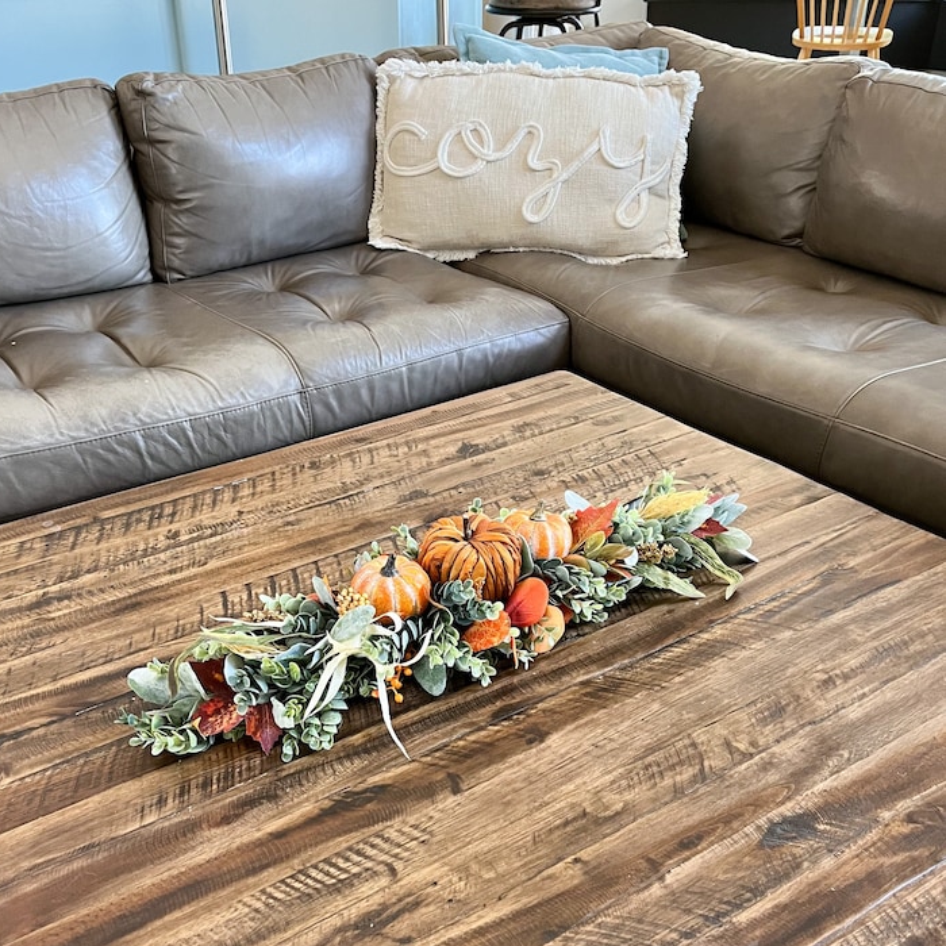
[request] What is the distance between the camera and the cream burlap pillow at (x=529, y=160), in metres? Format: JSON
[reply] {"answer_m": 2.75}
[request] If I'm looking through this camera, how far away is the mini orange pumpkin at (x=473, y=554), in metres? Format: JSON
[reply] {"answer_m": 1.79}
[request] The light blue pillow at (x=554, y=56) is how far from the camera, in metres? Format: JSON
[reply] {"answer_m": 2.90}
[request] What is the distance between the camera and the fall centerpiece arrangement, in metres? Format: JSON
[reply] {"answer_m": 1.78}
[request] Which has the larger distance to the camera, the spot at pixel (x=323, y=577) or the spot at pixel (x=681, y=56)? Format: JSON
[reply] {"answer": "spot at pixel (x=681, y=56)"}
